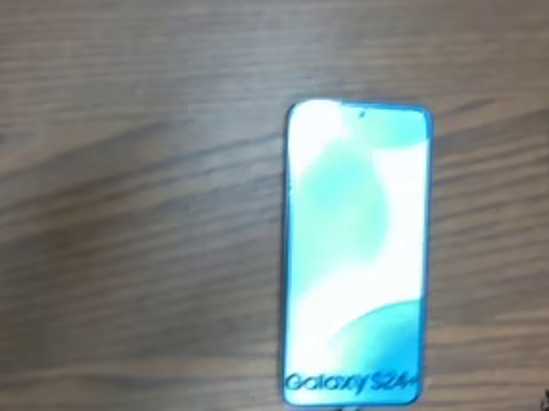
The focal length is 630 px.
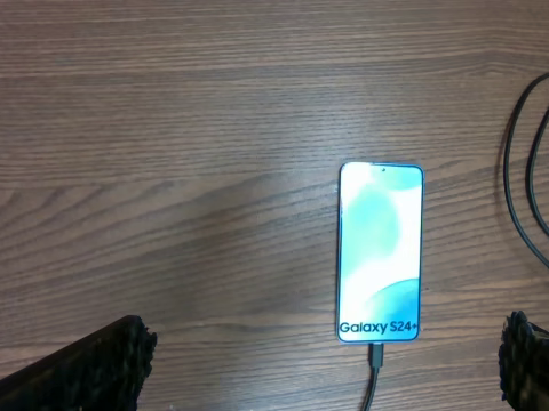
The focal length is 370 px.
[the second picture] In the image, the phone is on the right.
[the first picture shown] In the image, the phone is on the right.
